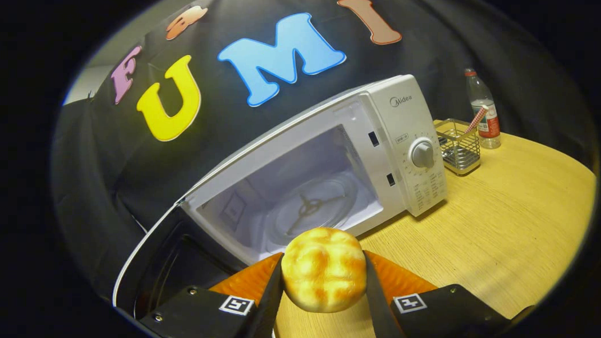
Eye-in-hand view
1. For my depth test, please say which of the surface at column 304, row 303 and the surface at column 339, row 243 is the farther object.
surface at column 339, row 243
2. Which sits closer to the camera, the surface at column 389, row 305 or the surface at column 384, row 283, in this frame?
surface at column 389, row 305
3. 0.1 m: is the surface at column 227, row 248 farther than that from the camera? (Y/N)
Y
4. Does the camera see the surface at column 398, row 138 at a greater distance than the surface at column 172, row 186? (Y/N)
N
